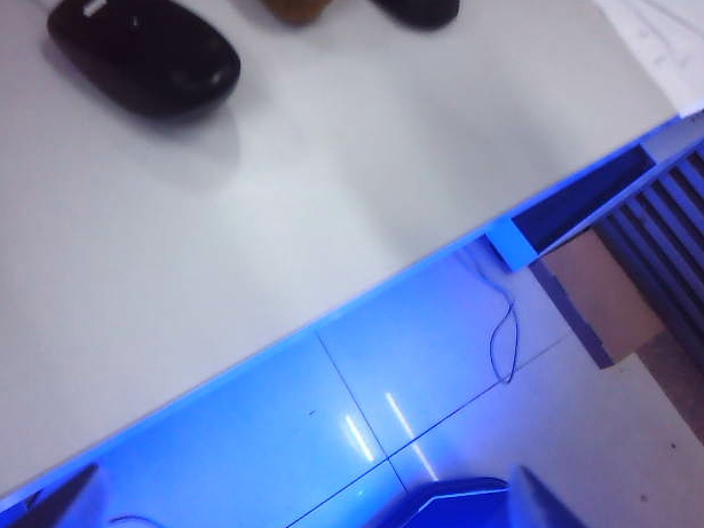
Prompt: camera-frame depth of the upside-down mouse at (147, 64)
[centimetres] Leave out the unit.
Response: 26.1

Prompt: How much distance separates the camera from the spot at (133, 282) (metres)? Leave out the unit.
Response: 0.259

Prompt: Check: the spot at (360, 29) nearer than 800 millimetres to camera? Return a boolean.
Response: true

